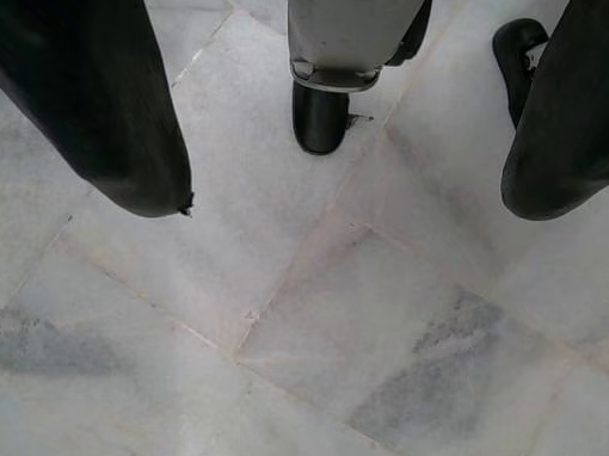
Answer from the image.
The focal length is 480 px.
### i need the depth for pixel (257, 414)
(Unit: metres)
0.627 m

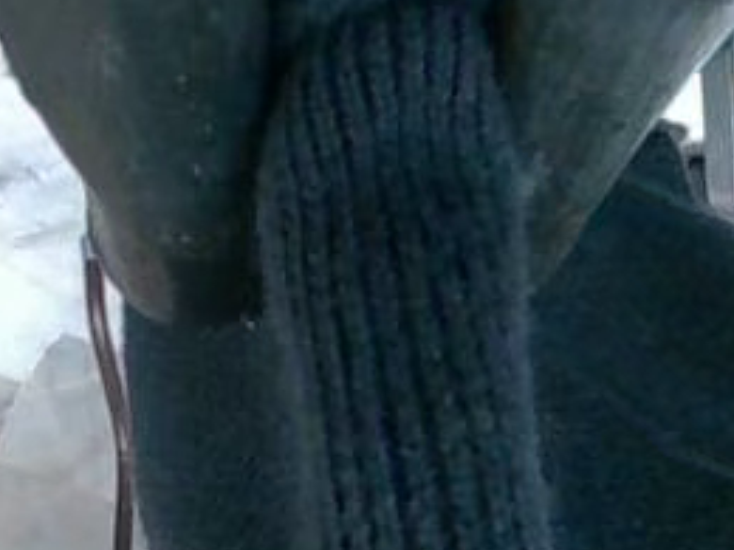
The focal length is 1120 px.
### i need the depth for pixel (134, 32)
(Unit: metres)
0.059 m

